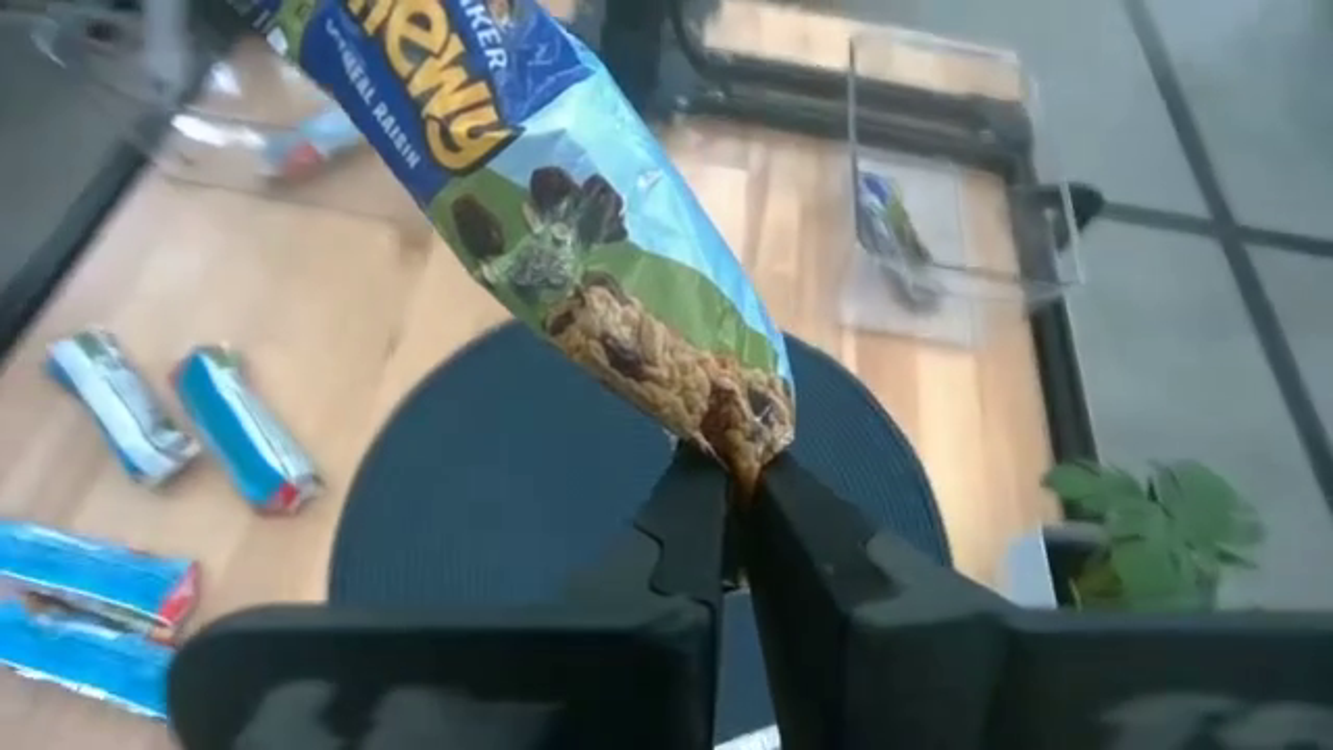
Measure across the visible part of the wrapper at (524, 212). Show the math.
Physical size ≈ 3.4 cm
Edges: (464, 266), (636, 114)
Size in pixels = √((636 - 464)² + (266 - 114)²) = 230 px
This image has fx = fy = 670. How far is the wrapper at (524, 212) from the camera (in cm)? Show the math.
Depth = focal length · physical size / size in pixels = 670 · 3.4 / 230 = 9.9 cm
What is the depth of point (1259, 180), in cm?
194.8
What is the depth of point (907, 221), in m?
0.550
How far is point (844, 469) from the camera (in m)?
0.461
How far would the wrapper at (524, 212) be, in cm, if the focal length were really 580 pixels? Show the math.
Depth = focal length · physical size / size in pixels = 580 · 3.4 / 230 = 8.6 cm
